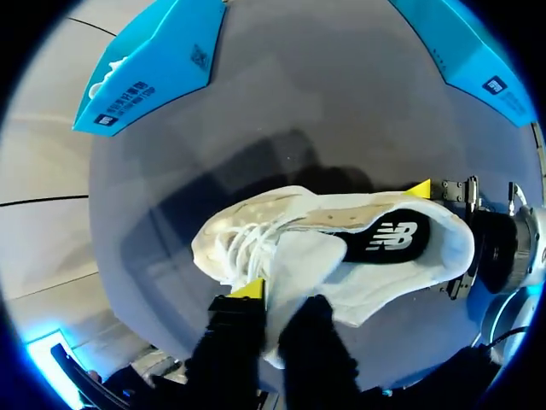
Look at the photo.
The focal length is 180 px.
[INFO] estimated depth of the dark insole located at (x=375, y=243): 16.1 centimeters
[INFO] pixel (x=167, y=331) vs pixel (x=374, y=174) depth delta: 13.1 centimeters
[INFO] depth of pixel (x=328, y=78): 18.9 centimeters
